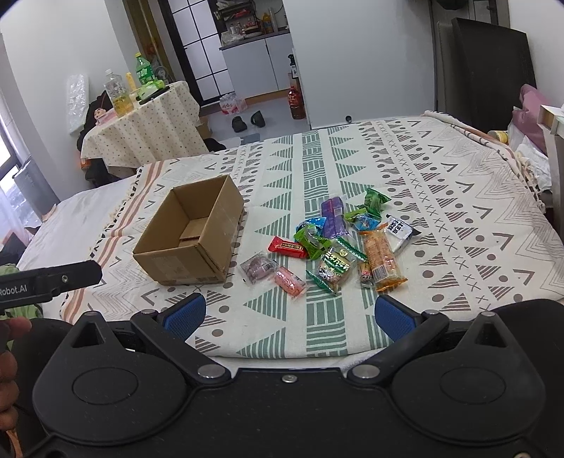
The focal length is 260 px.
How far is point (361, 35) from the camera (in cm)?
126.0
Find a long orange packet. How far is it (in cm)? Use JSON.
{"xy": [381, 261], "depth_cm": 36.3}
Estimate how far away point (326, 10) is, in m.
1.160
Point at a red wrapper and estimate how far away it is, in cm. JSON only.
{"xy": [287, 247], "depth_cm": 44.8}
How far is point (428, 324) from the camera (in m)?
0.077
